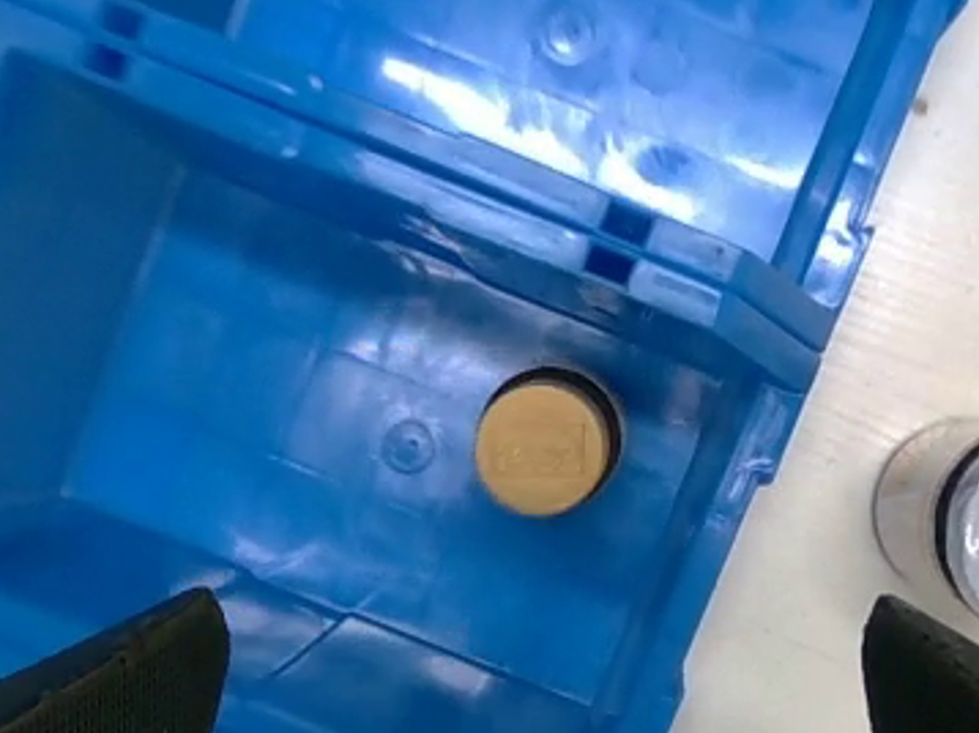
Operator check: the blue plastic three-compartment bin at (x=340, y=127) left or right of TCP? left
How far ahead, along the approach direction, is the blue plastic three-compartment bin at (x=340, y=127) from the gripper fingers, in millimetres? 154
